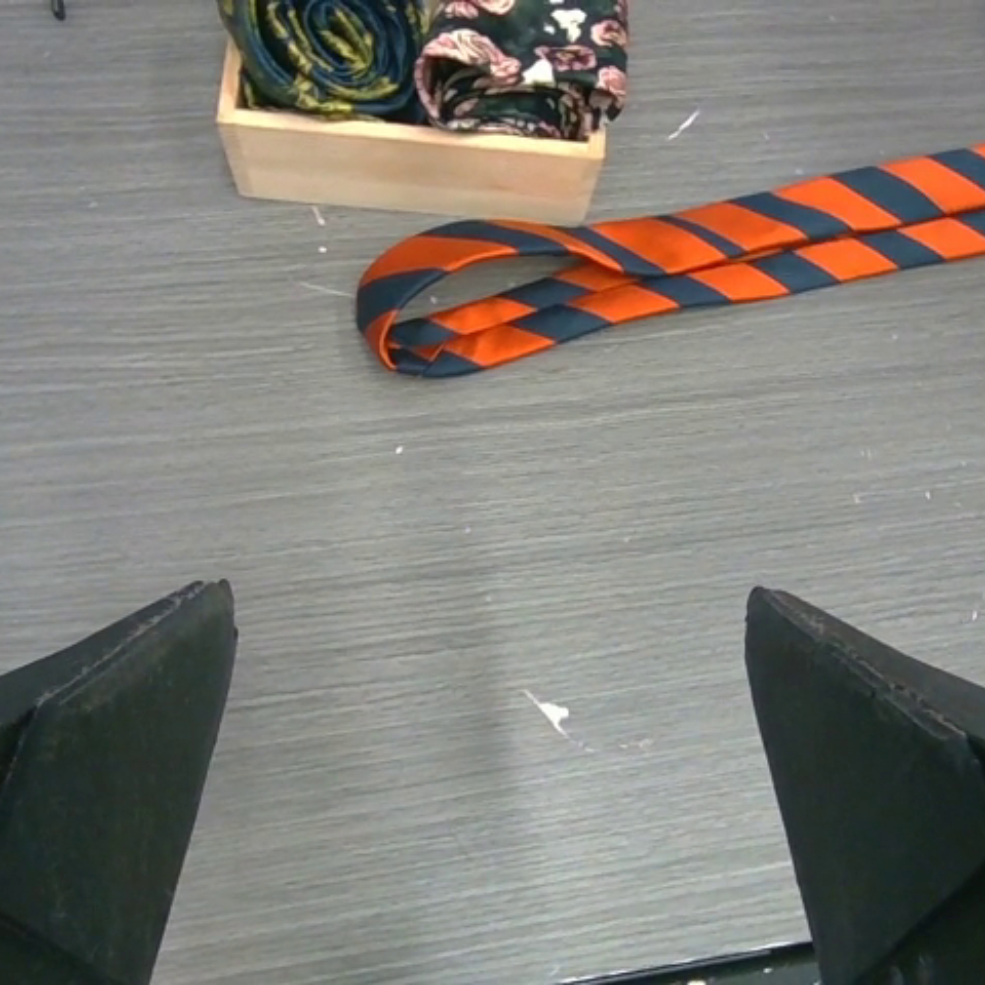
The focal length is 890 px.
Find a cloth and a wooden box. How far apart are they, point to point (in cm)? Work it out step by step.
Cloth: at (524, 62), depth ≈ 34.2 cm
Wooden box: at (325, 163), depth ≈ 37.7 cm
Gap across the image ≈ 8.8 cm
Depth gap = 37.7 - 34.2 = 3.5 cm
Straight-line distance = √(gap across the image² + depth gap²) = √(8.8² + 3.5²) = 9.5 cm
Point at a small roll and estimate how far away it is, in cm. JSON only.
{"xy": [331, 50], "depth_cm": 35.2}
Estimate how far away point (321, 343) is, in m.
0.39
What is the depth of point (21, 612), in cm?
35.0
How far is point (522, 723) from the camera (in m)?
0.36
